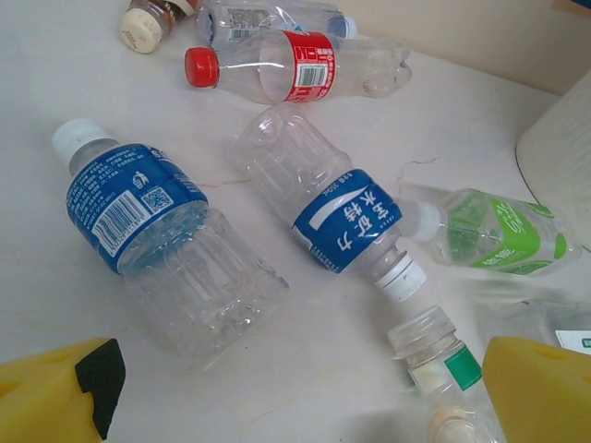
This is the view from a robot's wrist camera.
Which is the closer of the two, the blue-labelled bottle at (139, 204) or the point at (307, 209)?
the blue-labelled bottle at (139, 204)
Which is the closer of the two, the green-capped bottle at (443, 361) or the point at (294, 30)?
the green-capped bottle at (443, 361)
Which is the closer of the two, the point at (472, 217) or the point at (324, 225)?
the point at (324, 225)
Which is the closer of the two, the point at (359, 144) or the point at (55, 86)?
the point at (55, 86)
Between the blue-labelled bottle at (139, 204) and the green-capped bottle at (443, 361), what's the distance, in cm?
about 19.1 centimetres
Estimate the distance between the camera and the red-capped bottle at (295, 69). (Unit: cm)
about 30.9 centimetres
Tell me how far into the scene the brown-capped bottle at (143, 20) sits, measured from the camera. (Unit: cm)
about 30.2 centimetres
